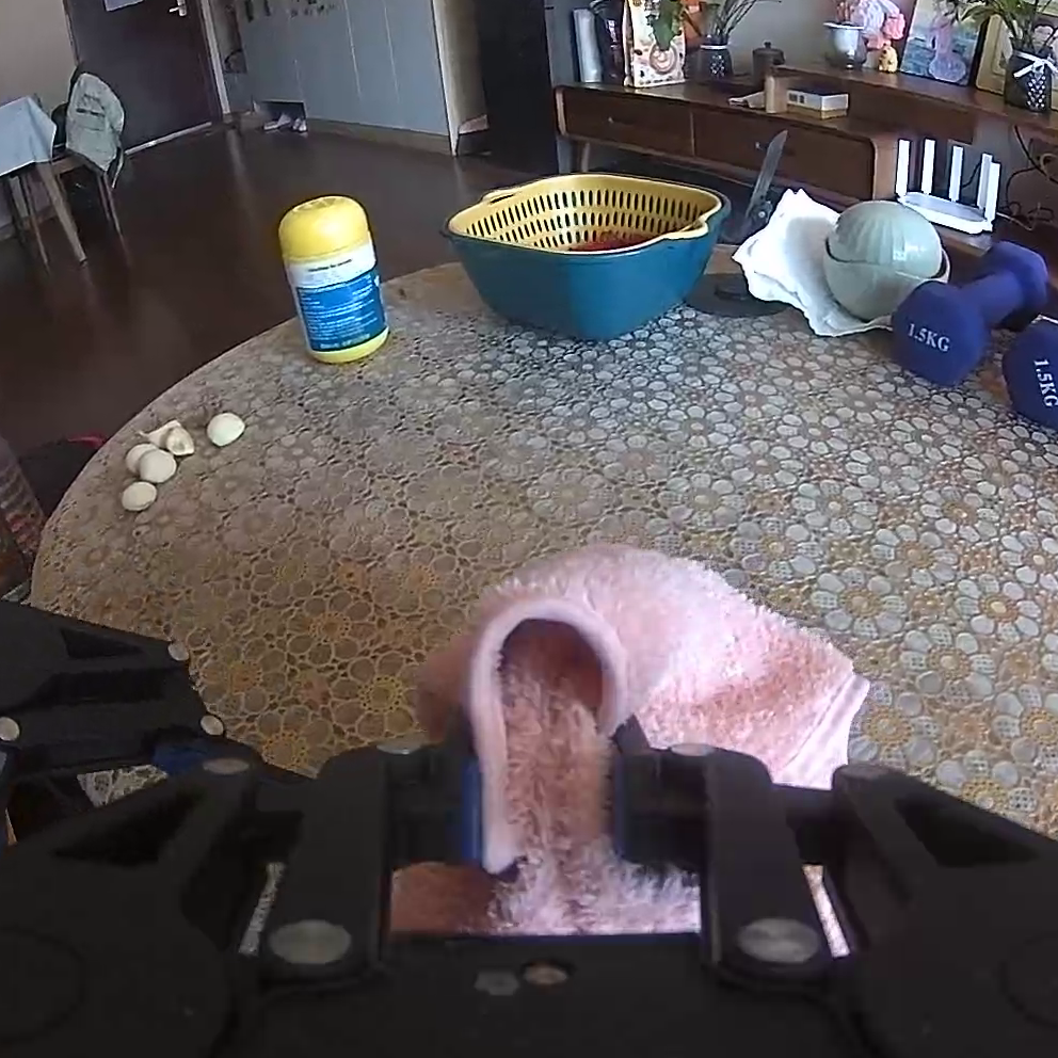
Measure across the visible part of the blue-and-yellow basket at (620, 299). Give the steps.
Real span ~ 17.2 cm
Edges: (451, 240), (704, 269)
Span in the image = sqrt((704 - 451)**2 + (269 - 240)**2) = 255 px
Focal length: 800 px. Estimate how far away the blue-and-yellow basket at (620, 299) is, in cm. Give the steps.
Distance = focal length * real span / span in the image = 800 * 17.2 / 255 = 54.0 cm
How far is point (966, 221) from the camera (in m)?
1.565
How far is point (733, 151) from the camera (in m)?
1.924
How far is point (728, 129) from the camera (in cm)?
190.0
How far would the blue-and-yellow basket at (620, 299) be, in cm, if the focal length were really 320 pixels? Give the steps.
Distance = focal length * real span / span in the image = 320 * 17.2 / 255 = 21.6 cm
